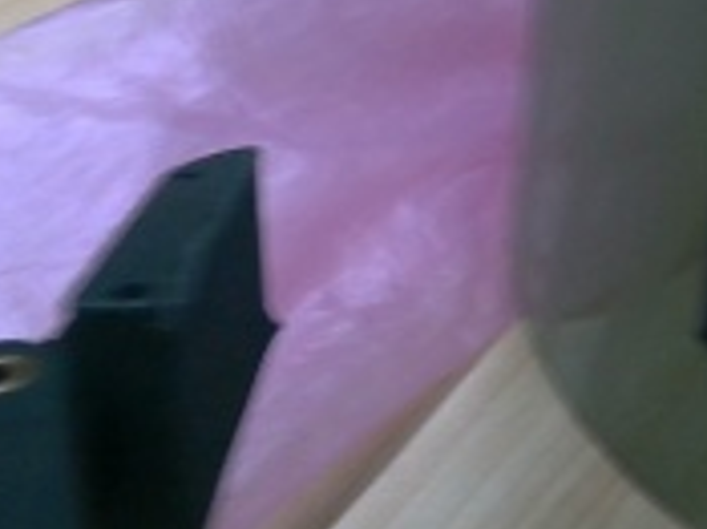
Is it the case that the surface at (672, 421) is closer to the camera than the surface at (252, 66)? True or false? True
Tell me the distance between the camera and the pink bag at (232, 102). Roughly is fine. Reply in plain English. As far as I can tell, the pink bag at (232, 102) is 0.22 metres from the camera.
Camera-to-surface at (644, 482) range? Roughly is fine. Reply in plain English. The range from the camera to the surface at (644, 482) is 0.17 metres.
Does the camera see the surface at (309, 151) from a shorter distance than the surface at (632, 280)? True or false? False
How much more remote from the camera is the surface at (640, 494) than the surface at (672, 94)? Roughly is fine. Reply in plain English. Behind the surface at (672, 94), at a greater camera distance, sits the surface at (640, 494), by 0.07 metres.
